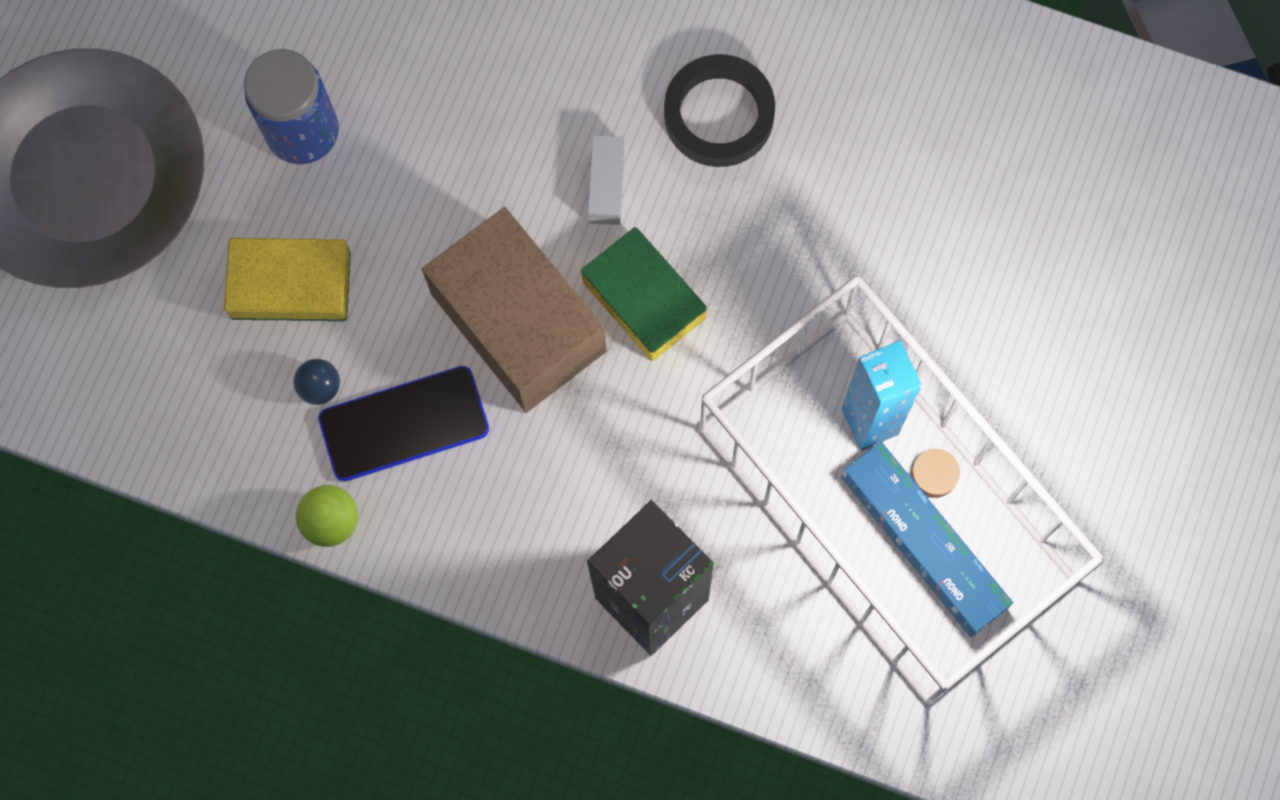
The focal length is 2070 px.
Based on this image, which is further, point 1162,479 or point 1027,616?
point 1162,479

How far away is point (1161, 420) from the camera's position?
192.7 cm

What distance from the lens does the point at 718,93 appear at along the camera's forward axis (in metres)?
2.01

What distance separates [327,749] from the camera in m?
2.50

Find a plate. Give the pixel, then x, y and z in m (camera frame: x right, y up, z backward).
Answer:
(93, 167), at (-0.527, 0.224, -1.997)

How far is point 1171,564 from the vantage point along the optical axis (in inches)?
74.58

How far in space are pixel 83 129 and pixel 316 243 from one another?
0.27 m

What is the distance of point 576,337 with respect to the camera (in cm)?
186.5

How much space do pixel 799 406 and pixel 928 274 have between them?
0.18 meters

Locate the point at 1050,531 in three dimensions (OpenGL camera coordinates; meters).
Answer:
(0.365, -0.117, -1.839)

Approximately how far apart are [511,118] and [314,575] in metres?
0.79

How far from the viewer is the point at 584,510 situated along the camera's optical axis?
1913 millimetres

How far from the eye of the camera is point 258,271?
1940mm

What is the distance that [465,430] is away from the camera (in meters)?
1.93

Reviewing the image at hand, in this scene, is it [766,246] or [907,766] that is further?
[766,246]

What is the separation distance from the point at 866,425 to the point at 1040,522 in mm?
199

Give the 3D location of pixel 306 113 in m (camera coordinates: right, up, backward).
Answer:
(-0.306, 0.263, -1.898)

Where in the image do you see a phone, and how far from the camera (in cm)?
[403, 423], 192.7 cm

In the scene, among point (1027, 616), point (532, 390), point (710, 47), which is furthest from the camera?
point (710, 47)
